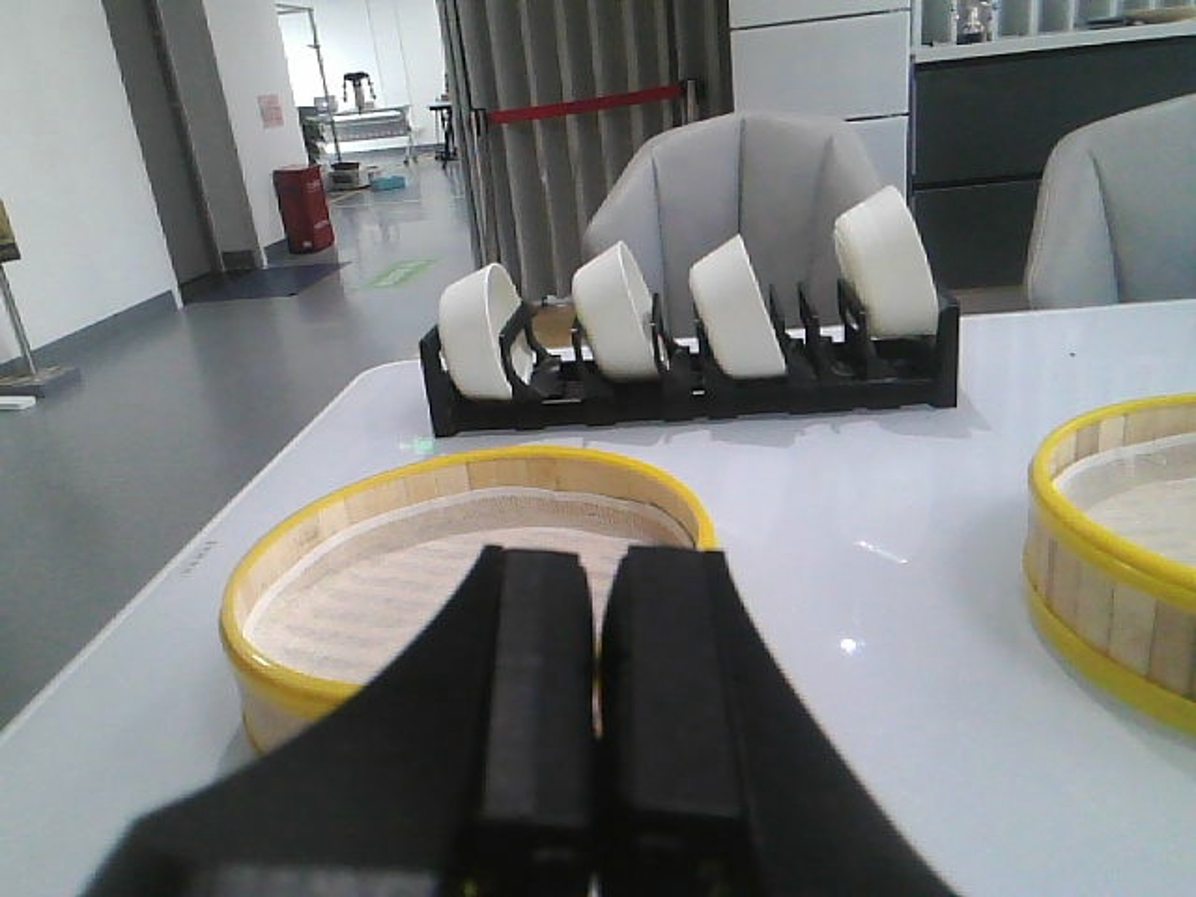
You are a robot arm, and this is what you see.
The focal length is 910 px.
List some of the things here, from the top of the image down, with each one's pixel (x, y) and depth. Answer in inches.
1. gray chair: [778, 182], 59.9 in
2. gray chair: [1114, 221], 39.5 in
3. white cup: [879, 247], 26.2 in
4. white cup: [612, 298], 27.6 in
5. white cup: [729, 301], 26.7 in
6. white cup: [473, 311], 27.9 in
7. black cup rack: [851, 370], 28.6 in
8. round beige tray: [346, 582], 18.8 in
9. round beige tray: [1122, 610], 14.3 in

